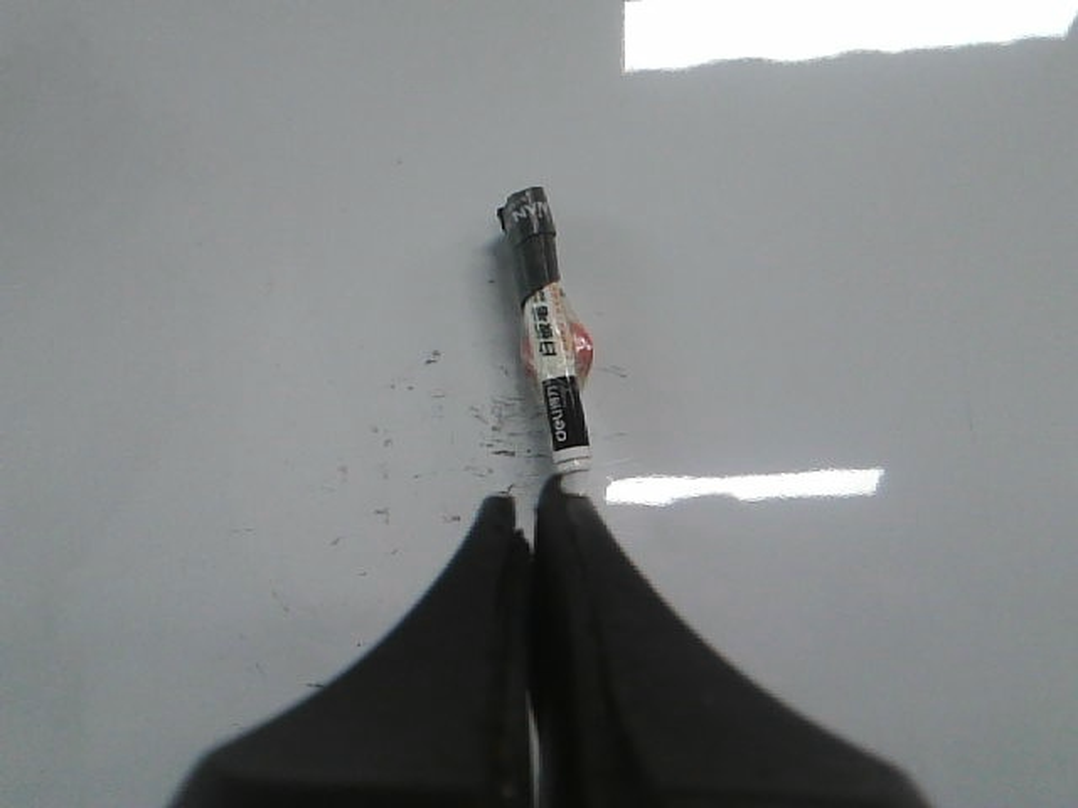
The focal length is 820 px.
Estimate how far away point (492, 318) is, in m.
0.35
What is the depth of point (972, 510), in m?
0.33
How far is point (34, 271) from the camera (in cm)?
35.7
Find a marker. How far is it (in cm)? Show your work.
Position in the image: (556, 349)
Edges: (513, 194), (590, 464)
Apparent size = sqrt((590 - 513)^2 + (464 - 194)^2) = 281 px
Actual size: about 11.2 cm
Depth = focal length * actual size / apparent size = 820 * 11.2 / 281 = 32.7 cm
